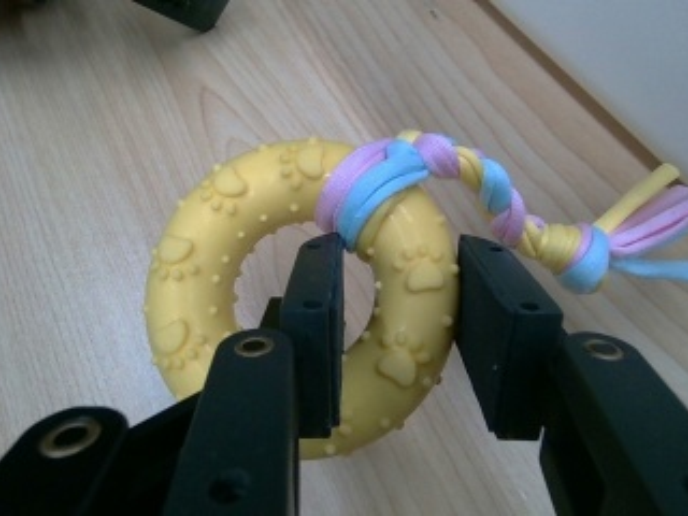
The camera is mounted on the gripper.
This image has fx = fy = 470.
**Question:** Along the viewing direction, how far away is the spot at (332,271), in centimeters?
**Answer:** 8.6 centimeters

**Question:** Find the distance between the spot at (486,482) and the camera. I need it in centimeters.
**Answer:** 13.5 centimeters

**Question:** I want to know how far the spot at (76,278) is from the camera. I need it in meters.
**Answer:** 0.170 meters

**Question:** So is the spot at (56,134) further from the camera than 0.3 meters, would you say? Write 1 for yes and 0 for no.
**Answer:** 0

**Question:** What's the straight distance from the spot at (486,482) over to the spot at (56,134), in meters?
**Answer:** 0.207 meters

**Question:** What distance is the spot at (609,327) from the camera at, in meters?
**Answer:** 0.150 meters

